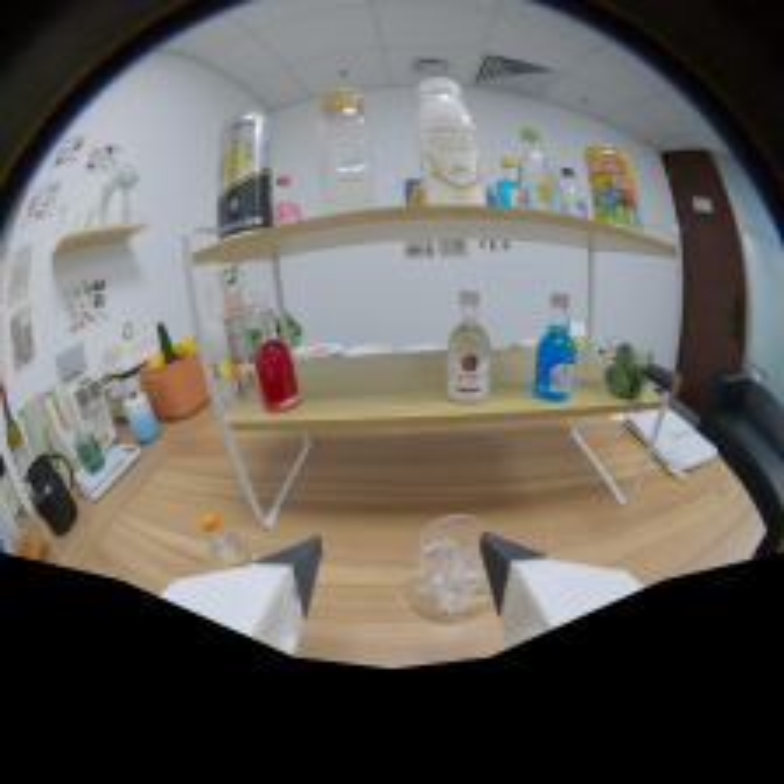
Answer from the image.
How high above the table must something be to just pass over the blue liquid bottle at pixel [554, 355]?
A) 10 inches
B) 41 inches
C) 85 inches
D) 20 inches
A
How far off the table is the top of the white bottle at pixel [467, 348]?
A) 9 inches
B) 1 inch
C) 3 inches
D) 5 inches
A
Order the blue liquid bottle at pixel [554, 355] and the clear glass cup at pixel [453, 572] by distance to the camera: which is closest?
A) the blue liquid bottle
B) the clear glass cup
B
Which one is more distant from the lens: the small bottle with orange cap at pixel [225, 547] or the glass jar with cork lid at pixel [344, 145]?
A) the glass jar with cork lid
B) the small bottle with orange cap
B
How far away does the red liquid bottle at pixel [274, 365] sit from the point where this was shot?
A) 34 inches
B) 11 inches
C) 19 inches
B
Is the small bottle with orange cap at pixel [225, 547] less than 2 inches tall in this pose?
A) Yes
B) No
B
